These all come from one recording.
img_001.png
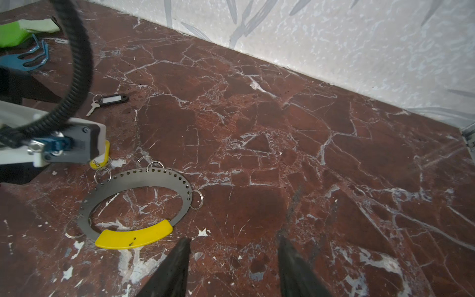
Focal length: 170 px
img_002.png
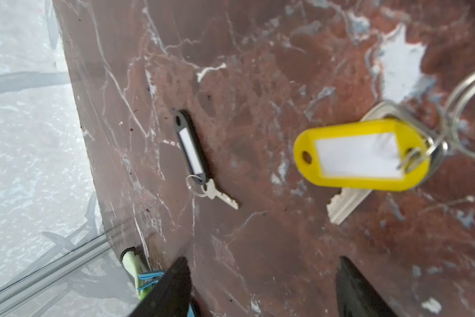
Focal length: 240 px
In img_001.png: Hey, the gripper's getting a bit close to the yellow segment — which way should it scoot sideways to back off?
right
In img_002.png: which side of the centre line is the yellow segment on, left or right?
right
